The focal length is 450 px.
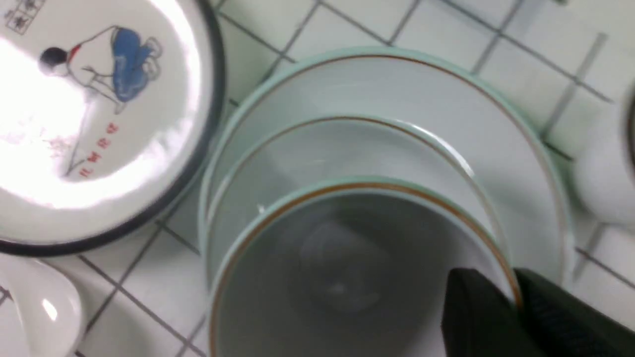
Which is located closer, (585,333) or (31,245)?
(585,333)

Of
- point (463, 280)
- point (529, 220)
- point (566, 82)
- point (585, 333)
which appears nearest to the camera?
point (585, 333)

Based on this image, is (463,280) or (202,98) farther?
(202,98)

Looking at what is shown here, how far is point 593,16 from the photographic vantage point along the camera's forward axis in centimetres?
24.9

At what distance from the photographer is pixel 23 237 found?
0.742ft

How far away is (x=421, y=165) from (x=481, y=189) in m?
0.036

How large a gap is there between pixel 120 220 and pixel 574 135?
0.773 feet

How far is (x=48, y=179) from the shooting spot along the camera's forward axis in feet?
0.801

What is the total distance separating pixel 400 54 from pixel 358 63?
2.1 centimetres

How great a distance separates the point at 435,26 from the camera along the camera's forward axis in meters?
0.252

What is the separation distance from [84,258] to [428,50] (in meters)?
0.218

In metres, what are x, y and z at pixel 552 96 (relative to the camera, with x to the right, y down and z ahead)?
(0.120, -0.048, 0.241)

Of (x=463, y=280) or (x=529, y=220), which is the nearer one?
(x=463, y=280)

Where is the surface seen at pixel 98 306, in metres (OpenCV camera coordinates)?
(-0.119, 0.063, 0.237)

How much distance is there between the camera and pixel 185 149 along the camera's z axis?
0.750 ft

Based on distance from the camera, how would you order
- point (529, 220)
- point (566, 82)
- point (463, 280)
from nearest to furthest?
point (463, 280) → point (529, 220) → point (566, 82)

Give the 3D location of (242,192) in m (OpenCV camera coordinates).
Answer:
(-0.038, 0.002, 0.203)

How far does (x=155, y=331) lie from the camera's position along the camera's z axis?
233 millimetres

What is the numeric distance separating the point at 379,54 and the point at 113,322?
0.641 ft

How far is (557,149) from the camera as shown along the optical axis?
9.29 inches

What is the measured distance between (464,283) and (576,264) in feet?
0.513

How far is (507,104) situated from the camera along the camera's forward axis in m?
0.224

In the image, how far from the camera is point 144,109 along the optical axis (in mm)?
247
